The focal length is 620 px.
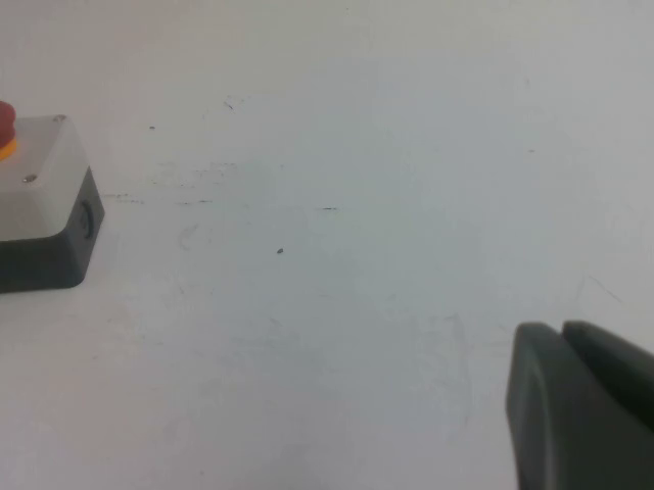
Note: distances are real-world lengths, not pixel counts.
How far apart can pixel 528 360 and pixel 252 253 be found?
0.257 meters

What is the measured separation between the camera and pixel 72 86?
0.522m

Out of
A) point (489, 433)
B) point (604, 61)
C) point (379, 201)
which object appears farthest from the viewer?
point (604, 61)

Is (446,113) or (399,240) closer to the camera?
(399,240)

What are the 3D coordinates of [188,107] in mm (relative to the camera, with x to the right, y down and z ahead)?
(-101, -112, 481)

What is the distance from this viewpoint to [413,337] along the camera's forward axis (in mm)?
292

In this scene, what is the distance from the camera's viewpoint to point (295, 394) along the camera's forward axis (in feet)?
0.890

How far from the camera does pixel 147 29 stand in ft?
2.007

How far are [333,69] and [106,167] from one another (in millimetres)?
208

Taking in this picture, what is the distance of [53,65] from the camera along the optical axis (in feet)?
1.825

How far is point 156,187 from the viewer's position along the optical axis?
400mm

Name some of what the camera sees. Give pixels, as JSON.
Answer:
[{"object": "large red mushroom button", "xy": [5, 117]}]

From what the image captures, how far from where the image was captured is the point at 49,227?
30.8 cm

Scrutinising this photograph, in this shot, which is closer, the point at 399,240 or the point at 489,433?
the point at 489,433

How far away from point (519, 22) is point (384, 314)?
1.281 feet

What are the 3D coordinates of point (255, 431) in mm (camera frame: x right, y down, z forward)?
(-26, 75, 258)

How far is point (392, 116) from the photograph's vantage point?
454 mm

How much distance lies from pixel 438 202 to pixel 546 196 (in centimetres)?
6.3
